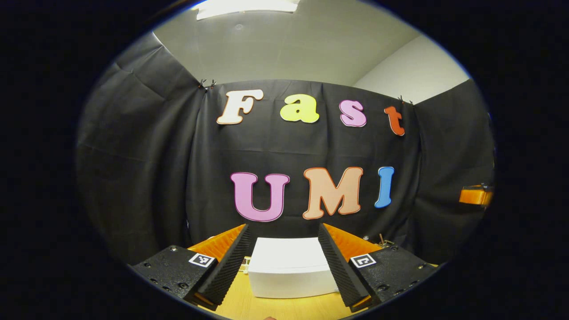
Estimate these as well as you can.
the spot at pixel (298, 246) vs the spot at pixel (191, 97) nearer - The spot at pixel (298, 246)
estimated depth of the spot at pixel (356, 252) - 8.1 centimeters
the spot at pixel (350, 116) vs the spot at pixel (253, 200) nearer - The spot at pixel (253, 200)
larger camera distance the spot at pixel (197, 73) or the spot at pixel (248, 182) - The spot at pixel (197, 73)
